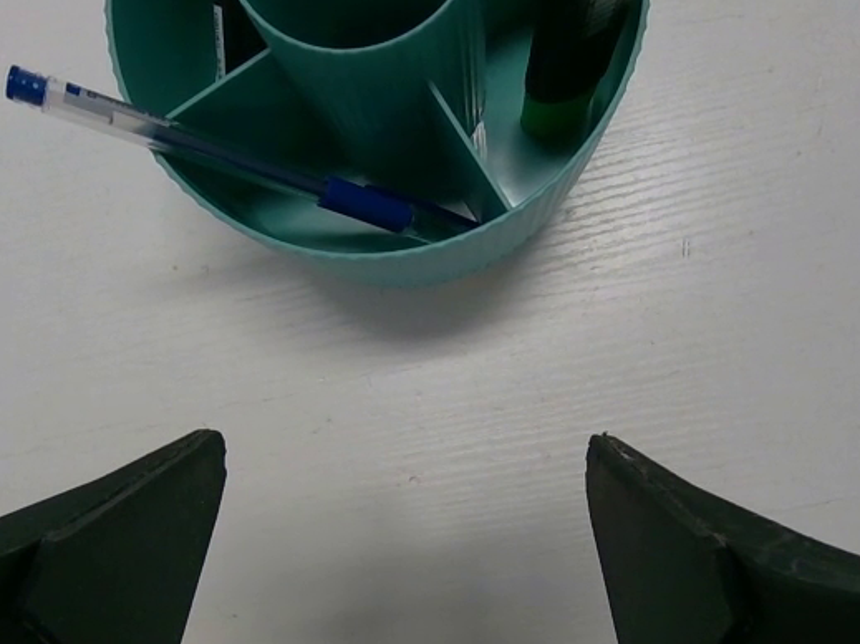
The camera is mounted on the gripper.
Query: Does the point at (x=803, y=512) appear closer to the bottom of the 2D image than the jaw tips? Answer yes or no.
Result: yes
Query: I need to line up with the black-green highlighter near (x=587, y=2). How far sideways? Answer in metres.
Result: right by 0.044m
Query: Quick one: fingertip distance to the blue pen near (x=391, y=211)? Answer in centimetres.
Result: roughly 8.6cm
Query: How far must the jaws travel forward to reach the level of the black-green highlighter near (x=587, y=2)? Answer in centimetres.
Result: roughly 8.9cm
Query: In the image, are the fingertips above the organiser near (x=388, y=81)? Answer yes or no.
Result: no
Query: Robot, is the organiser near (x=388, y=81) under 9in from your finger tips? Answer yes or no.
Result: yes
